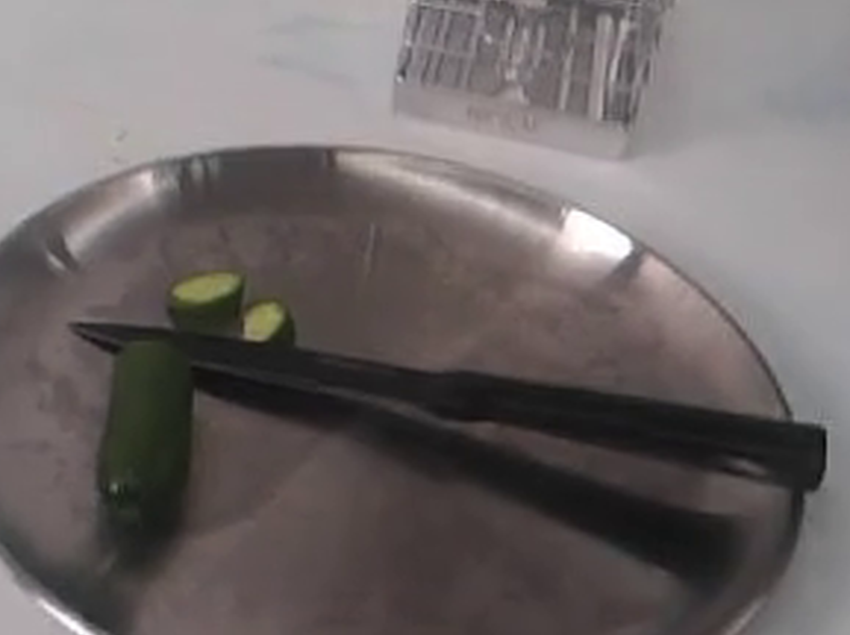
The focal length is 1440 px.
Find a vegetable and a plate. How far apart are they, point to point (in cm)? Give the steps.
Vegetable: pixel (145, 442), depth ≈ 39.5 cm
Plate: pixel (577, 568), depth ≈ 40.3 cm
Offset across the image ≈ 12.4 cm
Depth offset = 40.3 - 39.5 = 0.8 cm
Straight-line distance = √(offset across the image² + depth offset²) = √(12.4² + 0.8²) = 12.4 cm
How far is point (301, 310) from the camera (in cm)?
47.7
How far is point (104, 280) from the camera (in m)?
0.472
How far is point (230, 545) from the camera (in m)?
0.392
